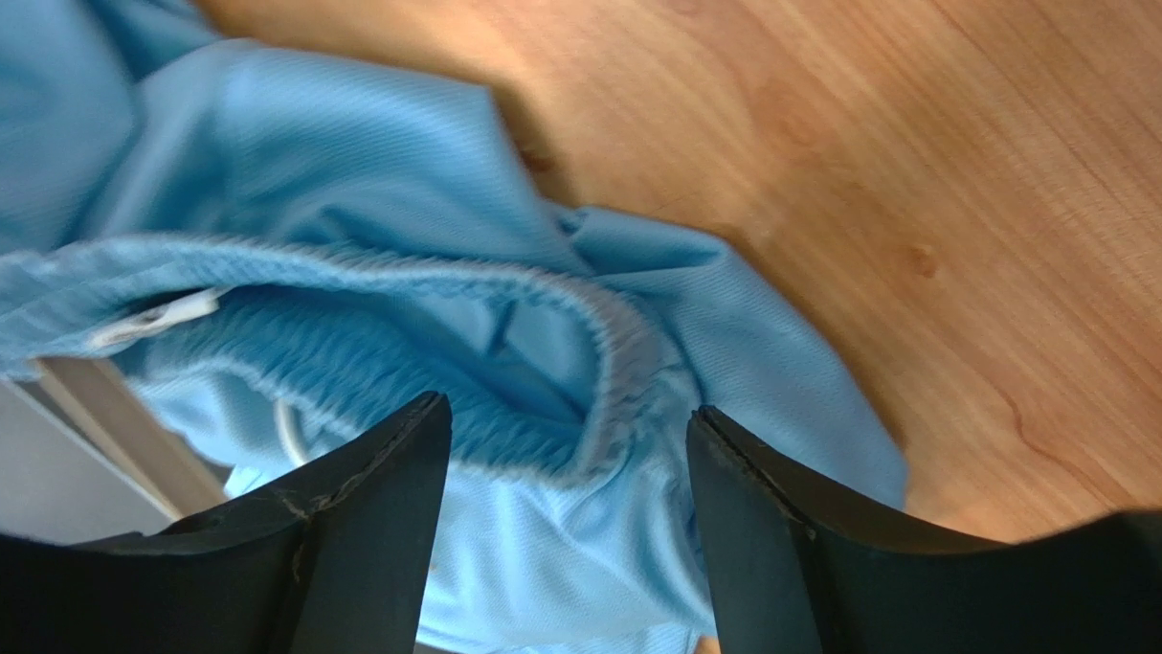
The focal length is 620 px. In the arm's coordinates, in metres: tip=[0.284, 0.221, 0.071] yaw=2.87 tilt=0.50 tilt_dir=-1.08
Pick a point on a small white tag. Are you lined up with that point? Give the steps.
Small white tag: pixel (189, 307)
Going straight down, the gripper lands at: (592, 371)
Error right in the picture ≈ -0.110 m
Error up in the picture ≈ 0.013 m
Picture right, in the arm's axes = (cos(yaw), sin(yaw)) = (cos(2.87), sin(2.87)) = (-0.963, 0.268)
Picture up, in the arm's axes = (-sin(yaw), cos(yaw)) = (-0.268, -0.963)
Move = error right * picture right + error up * picture up = -0.110 * (-0.963, 0.268) + 0.013 * (-0.268, -0.963) = (0.102, -0.042) m
Goal = tip + move = (0.284, 0.221) + (0.102, -0.042) = (0.386, 0.179) m
Length of the move = sqrt(0.102^2 + (-0.042)^2) = 0.110 m
Lined up (within 0.02 m)? 0.110 >= 0.02, so no
